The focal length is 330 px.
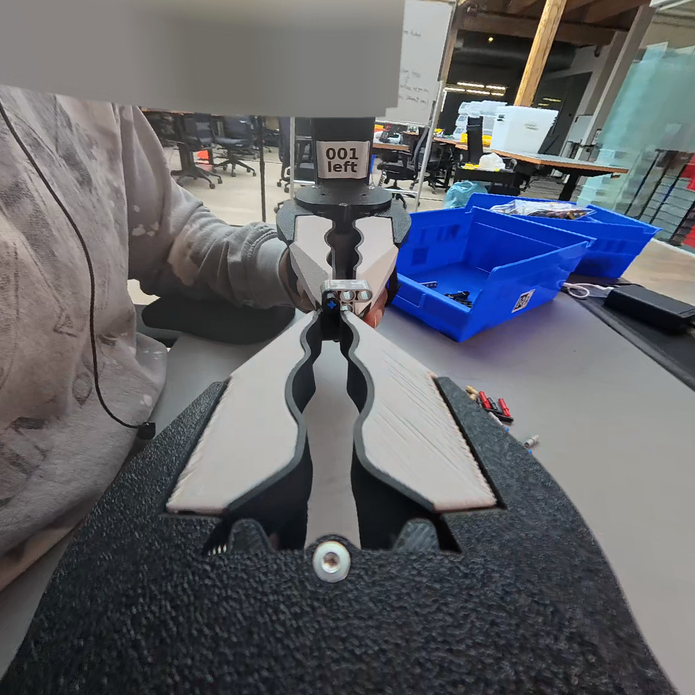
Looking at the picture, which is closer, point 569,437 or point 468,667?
point 468,667

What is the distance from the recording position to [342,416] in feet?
0.975

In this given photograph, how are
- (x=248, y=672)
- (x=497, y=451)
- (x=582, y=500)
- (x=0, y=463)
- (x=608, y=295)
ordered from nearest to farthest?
(x=248, y=672)
(x=497, y=451)
(x=0, y=463)
(x=582, y=500)
(x=608, y=295)

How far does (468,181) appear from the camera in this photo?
8.132 ft

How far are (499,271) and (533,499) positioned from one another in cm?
33.1

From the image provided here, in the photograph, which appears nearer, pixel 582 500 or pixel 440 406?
pixel 440 406

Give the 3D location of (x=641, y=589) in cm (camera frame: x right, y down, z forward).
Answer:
(17.6, 14.5, 20.7)

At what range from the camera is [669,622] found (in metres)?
0.194

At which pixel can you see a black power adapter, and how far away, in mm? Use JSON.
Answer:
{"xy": [651, 307], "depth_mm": 519}

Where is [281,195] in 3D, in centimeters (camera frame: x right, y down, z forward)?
(-83.6, -190.3, 412.7)

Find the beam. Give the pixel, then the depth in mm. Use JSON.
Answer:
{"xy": [347, 285], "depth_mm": 152}

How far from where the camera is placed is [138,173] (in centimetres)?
32.9

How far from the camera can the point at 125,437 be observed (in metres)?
0.229

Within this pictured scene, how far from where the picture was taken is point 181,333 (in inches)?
14.92

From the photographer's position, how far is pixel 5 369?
0.516 ft

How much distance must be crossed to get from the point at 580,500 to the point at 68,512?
13.47 inches

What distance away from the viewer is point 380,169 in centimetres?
382.1

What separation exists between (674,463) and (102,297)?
0.479m

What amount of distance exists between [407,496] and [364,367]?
0.140ft
